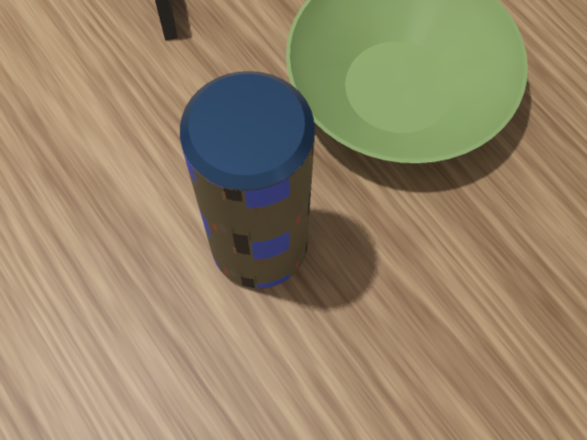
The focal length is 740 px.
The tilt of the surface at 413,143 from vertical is 51 degrees.
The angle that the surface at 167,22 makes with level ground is 90 degrees.
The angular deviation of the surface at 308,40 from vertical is 45 degrees.
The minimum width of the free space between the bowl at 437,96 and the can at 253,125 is 4 cm.
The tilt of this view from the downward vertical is 23 degrees.
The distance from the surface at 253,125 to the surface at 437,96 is 19 cm.
